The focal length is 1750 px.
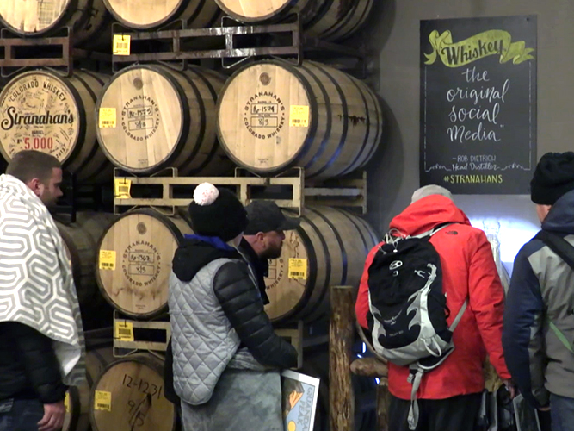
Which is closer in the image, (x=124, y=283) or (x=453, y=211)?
(x=453, y=211)

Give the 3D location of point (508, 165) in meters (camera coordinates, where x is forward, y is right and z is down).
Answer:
(11.43, 1.45, -0.32)

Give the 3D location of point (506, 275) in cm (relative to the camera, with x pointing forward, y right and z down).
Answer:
(1019, 128, 35)

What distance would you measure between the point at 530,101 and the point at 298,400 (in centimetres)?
443

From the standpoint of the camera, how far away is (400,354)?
7418mm

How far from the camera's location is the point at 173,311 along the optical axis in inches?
294

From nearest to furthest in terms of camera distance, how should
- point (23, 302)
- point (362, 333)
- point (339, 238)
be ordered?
point (23, 302) < point (362, 333) < point (339, 238)

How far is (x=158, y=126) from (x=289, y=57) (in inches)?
34.8

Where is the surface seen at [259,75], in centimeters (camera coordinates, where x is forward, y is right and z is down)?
(1001, -16, -80)

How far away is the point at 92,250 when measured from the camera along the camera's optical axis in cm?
1130

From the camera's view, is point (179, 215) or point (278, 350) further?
point (179, 215)

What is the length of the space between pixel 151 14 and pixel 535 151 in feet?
8.72

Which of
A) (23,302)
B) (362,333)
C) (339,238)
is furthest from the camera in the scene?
(339,238)

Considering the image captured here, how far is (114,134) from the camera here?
10626 millimetres

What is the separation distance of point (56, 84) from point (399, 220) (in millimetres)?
3791

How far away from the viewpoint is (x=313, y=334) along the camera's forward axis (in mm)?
11101

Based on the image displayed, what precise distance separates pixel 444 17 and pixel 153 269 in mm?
2875

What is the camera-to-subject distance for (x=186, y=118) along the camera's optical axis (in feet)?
33.5

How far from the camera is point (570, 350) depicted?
21.9 feet

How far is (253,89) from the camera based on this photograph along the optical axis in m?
10.0

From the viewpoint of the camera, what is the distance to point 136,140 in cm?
1051

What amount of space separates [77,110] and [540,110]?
9.77 feet

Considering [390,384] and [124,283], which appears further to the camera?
[124,283]
